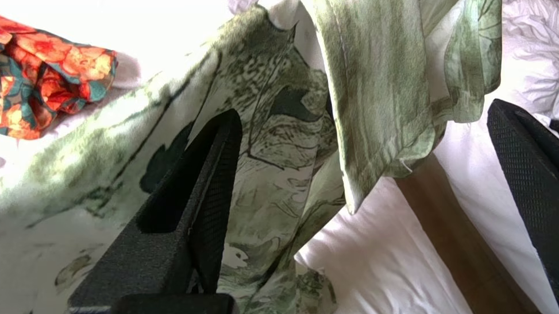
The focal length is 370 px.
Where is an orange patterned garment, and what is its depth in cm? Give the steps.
Location: (44, 74)
Opposite edges: (7, 135), (42, 30)
Apparent span = √((42 − 7)² + (135 − 30)²) = 111 px
True span ≈ 23.0 cm
Distance from the camera = focal length × true span ÷ apparent span = 370 × 23.0 ÷ 111 = 76.7 cm
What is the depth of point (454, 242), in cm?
159.5
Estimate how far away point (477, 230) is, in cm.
150.3
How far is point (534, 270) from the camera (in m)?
1.178
